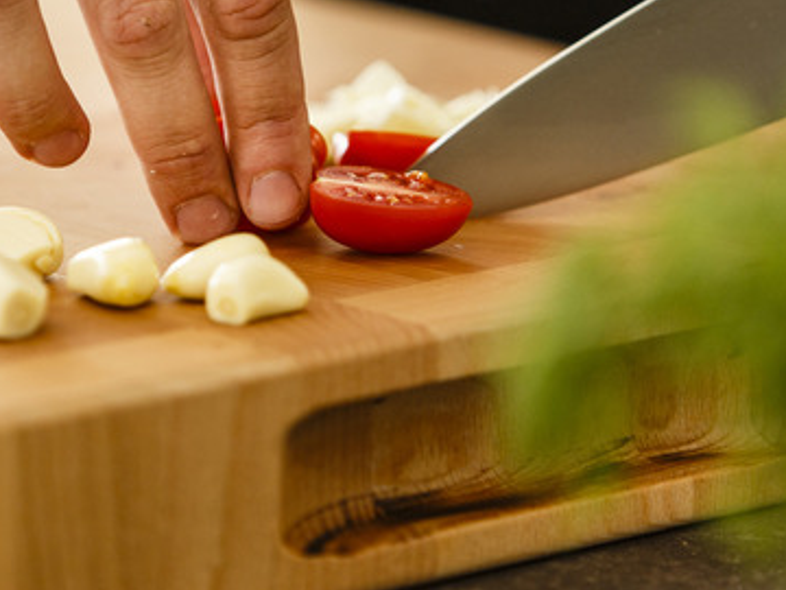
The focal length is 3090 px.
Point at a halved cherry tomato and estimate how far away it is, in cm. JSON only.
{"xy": [385, 208], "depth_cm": 66.4}
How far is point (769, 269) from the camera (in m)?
0.450
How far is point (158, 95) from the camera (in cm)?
67.7
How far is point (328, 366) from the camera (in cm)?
59.9
